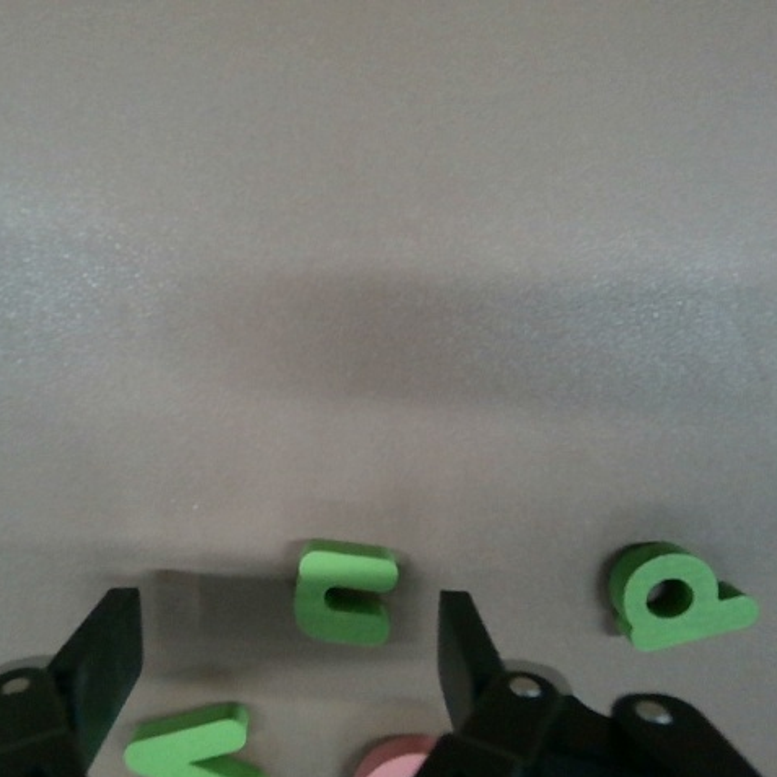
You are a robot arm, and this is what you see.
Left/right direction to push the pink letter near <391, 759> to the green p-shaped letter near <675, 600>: right.
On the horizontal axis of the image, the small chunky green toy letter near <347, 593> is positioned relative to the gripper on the right.
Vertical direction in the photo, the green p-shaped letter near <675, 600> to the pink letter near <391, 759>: down.
